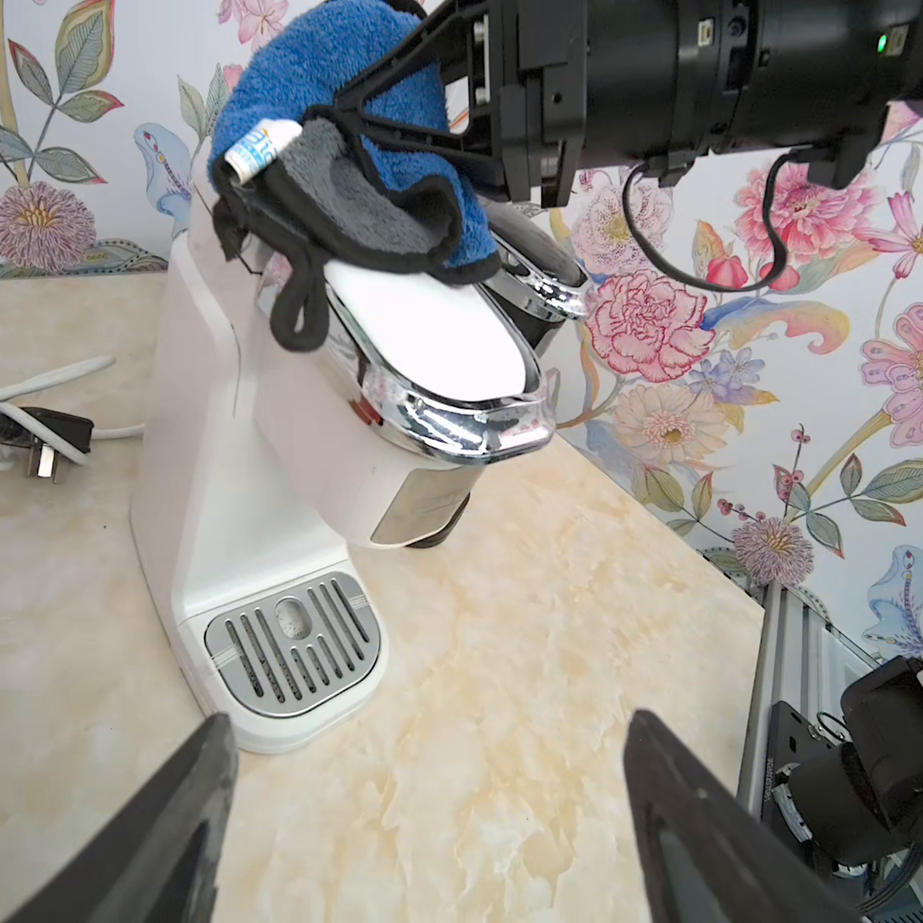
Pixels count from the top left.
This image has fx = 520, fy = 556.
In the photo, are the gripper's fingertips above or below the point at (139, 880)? above
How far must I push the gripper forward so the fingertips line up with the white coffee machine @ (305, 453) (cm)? 12.3 cm
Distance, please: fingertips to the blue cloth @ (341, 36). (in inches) 9.0 in
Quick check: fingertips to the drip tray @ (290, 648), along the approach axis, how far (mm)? 161 mm
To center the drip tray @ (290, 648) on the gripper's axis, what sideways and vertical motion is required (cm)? left: 8.5 cm; down: 14.7 cm
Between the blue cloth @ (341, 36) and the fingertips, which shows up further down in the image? the fingertips
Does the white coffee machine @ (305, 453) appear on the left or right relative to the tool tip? left
